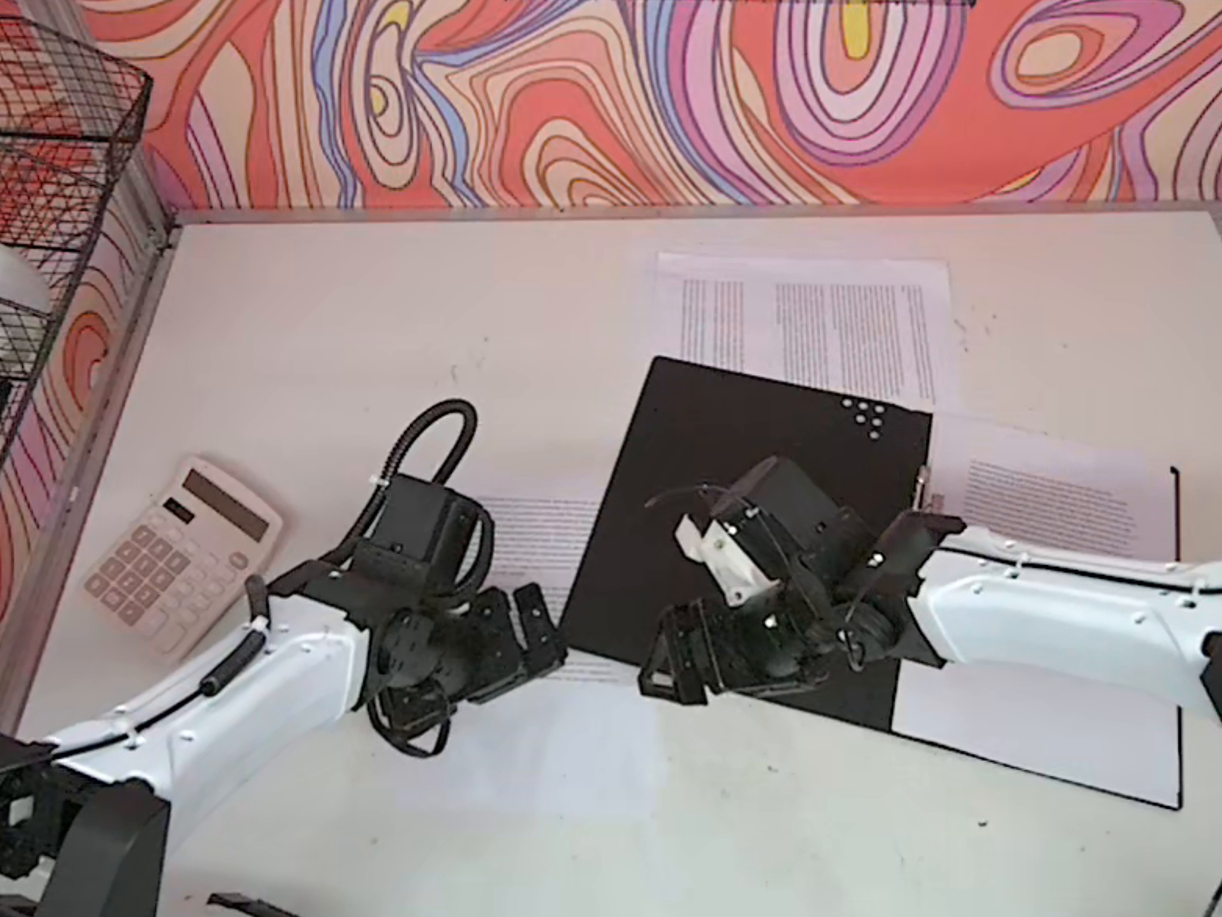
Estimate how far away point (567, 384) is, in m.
1.097
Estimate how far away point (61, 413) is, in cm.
108.3
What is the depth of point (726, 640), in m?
0.785
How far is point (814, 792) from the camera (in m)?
0.861
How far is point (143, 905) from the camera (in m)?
0.441
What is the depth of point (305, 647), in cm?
58.5
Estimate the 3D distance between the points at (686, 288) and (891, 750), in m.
0.488
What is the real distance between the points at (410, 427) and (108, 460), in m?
0.441
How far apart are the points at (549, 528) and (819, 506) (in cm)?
34.8
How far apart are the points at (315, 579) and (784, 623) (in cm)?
29.9
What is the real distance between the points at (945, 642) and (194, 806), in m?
0.383
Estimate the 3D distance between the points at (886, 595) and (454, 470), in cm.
33.5
